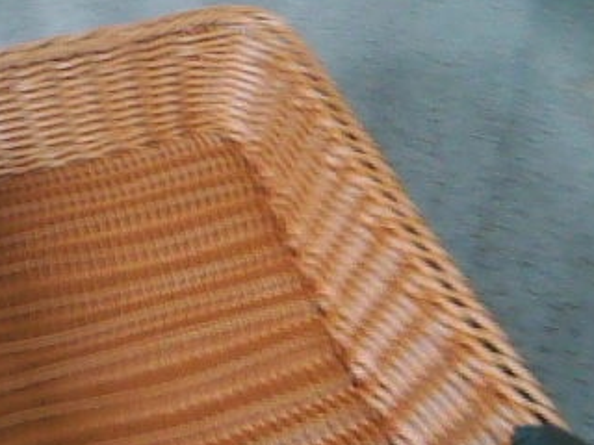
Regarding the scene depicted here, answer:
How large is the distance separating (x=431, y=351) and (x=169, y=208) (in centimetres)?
17.0

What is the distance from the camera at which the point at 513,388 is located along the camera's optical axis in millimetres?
315

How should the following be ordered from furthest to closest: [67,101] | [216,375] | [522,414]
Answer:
[67,101] → [216,375] → [522,414]

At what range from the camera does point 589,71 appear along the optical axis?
22.38 inches

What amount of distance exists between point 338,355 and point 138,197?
14.2 centimetres

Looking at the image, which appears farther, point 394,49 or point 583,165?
point 394,49

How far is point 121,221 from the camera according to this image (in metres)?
0.45

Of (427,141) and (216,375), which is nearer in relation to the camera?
(216,375)

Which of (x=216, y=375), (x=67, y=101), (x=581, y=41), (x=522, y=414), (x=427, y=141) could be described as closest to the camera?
(x=522, y=414)

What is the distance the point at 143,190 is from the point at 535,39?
0.28m

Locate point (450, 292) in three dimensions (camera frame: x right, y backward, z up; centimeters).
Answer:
(5.8, -34.7, -2.6)

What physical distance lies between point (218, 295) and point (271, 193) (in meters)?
0.07

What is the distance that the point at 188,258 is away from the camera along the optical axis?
0.43 m

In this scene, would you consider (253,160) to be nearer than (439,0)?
Yes

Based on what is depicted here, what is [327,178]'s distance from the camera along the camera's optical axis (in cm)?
42.3

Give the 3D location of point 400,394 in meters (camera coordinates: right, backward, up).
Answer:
(0.041, -0.362, -0.068)

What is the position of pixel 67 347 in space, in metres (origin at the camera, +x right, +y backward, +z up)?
(-0.101, -0.395, -0.055)

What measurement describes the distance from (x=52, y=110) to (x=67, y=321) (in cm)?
12.9

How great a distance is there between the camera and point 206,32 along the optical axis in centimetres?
49.1

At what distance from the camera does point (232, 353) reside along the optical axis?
0.39m

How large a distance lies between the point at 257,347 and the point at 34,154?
175 mm

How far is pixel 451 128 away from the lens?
531 mm

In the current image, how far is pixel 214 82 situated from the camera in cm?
50.1
